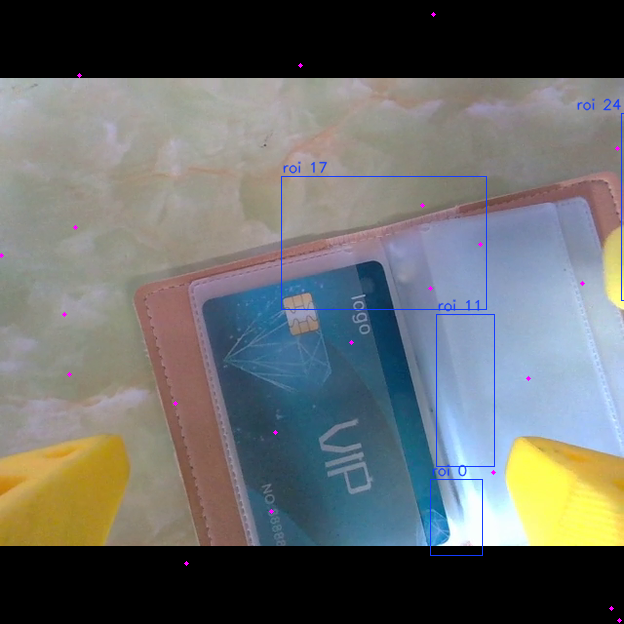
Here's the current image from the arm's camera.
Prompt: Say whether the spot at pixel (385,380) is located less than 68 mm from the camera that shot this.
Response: no

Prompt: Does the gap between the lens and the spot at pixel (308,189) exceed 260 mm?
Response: no

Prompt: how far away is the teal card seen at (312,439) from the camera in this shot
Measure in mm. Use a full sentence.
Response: The camera sees the teal card seen at (312,439) at a depth of 113 mm.

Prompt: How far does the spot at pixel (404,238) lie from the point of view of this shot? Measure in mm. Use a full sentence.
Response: From where the picture was taken, the spot at pixel (404,238) is about 122 mm away.

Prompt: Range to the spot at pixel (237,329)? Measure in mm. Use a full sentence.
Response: The estimated depth of the spot at pixel (237,329) from the camera is 114 mm.

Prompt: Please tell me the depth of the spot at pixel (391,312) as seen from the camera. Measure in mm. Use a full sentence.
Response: The spot at pixel (391,312) appears at a camera distance of 118 mm.

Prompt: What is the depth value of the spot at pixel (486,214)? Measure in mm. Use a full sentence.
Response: From where the picture was taken, the spot at pixel (486,214) is about 127 mm away.

